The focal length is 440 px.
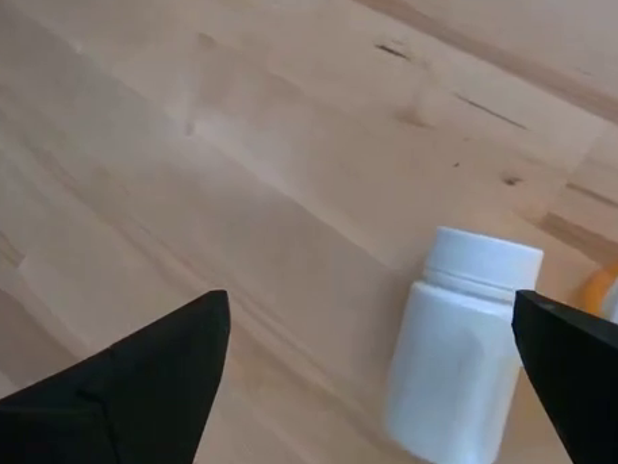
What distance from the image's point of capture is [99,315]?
0.805 feet

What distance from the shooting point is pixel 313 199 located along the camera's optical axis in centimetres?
19.3

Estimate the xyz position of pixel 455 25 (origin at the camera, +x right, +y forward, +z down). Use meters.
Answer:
(0.058, 0.170, -0.082)

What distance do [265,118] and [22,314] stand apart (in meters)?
0.196

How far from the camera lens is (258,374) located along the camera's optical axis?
200 mm

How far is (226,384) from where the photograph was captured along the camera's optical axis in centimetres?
20.7

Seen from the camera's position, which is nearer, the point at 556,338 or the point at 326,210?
the point at 556,338

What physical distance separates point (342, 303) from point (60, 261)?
17.6 centimetres

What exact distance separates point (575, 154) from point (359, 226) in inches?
3.32

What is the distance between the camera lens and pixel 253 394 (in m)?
0.201

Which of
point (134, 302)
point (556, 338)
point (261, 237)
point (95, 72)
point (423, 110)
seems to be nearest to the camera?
point (556, 338)

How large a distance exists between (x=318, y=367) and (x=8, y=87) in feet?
0.883

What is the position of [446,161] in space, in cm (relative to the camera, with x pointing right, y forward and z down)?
(5.4, 16.8, -2.7)

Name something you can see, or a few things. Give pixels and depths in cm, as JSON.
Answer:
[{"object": "white pill bottle", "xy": [461, 342], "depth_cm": 12.7}]

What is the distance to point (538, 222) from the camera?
0.501 feet

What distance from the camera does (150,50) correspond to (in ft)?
0.788

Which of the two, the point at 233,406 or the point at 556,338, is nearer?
the point at 556,338

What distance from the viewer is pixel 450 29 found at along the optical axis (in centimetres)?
17.0
